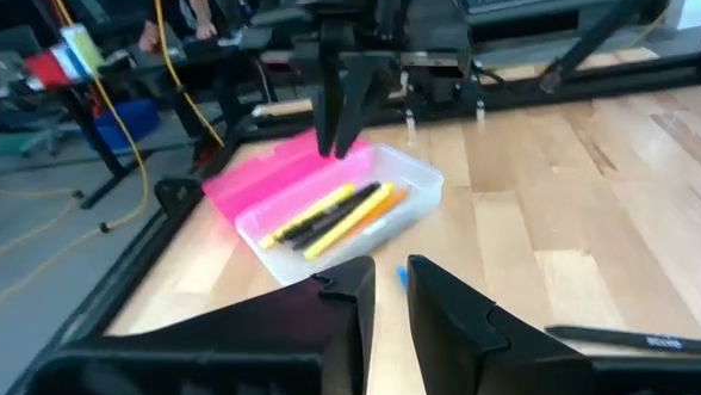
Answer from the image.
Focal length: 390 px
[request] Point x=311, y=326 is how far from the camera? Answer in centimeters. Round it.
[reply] Somewhere near 6 centimeters.
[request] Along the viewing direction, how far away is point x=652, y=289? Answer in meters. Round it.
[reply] Depth: 0.31 meters.
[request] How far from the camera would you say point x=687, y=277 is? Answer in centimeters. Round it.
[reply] Around 31 centimeters.
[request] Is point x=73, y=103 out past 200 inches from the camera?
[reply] nope
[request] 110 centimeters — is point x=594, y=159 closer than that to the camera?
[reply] yep
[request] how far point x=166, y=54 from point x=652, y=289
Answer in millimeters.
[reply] Best guess: 2021 millimeters.
